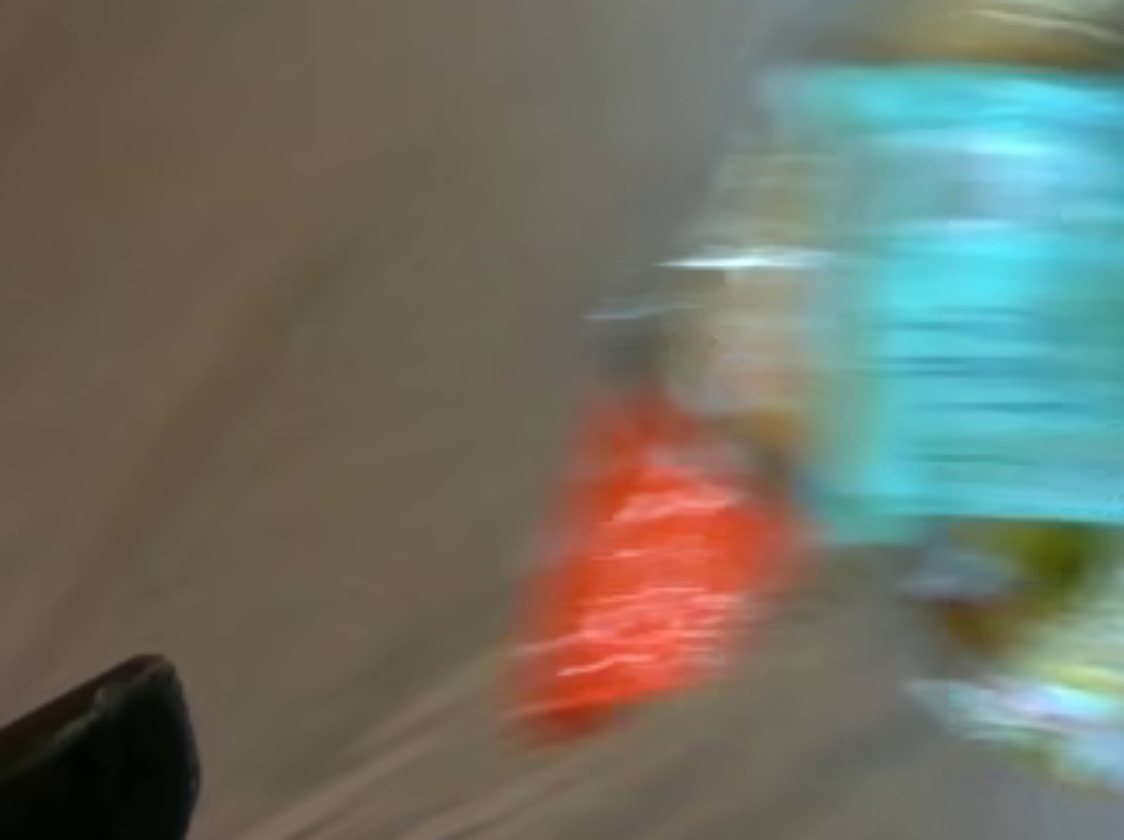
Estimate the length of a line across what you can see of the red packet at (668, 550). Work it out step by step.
Physical span ≈ 5.8 cm
Edges: (623, 708), (703, 433)
Span in pixels = √((703 - 623)² + (708 - 433)²) = 286 px
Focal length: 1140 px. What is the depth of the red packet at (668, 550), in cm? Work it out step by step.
Distance = focal length × physical span / span in pixels = 1140 × 5.8 / 286 = 23.1 cm
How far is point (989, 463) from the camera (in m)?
0.211
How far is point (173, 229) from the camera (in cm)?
31.6
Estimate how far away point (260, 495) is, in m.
0.328
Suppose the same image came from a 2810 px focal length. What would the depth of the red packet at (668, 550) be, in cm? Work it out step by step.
Distance = focal length × physical span / span in pixels = 2810 × 5.8 / 286 = 57.0 cm
